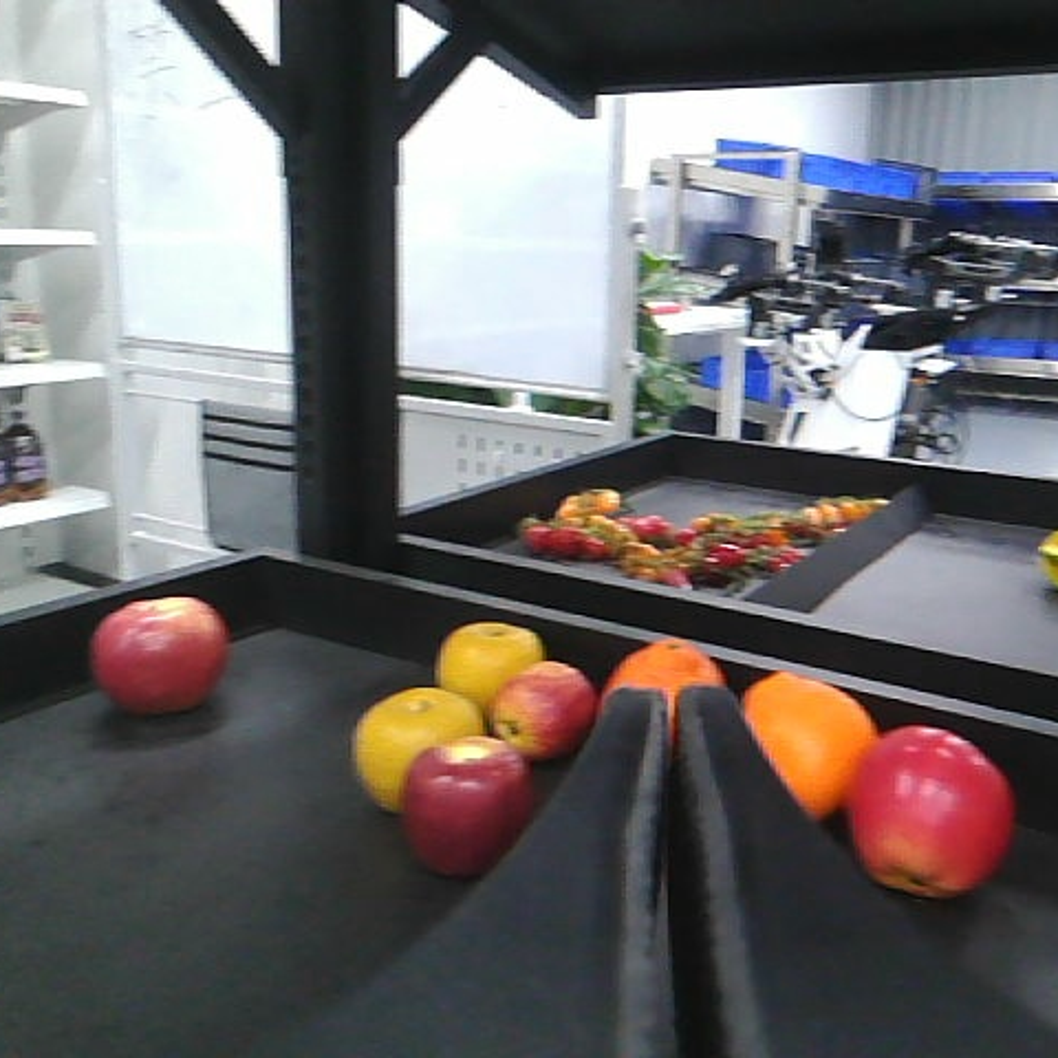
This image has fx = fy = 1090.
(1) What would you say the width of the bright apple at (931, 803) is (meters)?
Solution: 0.09
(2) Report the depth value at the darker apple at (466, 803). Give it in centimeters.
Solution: 63
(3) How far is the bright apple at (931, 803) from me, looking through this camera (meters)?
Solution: 0.61
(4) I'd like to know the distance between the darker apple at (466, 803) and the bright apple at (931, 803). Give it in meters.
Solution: 0.26
